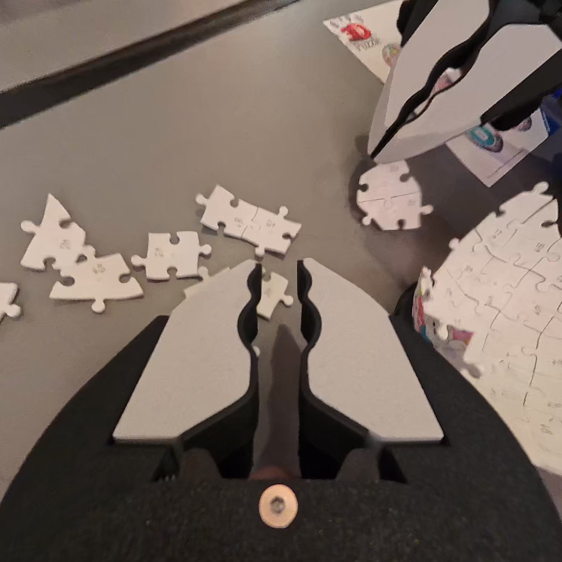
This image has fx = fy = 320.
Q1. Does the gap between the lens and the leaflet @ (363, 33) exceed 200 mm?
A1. yes

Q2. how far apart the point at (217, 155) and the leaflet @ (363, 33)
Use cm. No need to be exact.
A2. 21 cm

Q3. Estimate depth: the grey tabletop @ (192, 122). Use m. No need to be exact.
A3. 0.22 m

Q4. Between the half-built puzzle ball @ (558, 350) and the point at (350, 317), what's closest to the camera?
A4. the point at (350, 317)

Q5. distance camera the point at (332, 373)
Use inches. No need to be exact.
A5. 3 in

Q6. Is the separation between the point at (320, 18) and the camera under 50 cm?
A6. yes

